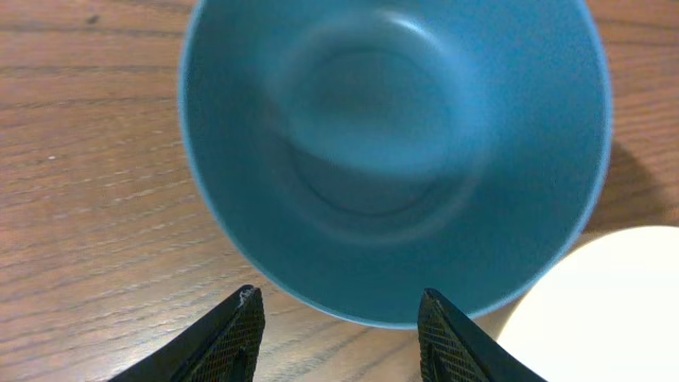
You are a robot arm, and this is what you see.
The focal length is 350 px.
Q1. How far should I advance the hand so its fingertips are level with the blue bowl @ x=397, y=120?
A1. 4.7 in.

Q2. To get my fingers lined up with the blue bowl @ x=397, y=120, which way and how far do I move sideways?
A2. Right 1.3 in.

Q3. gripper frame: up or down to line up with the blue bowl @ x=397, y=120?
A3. Up.

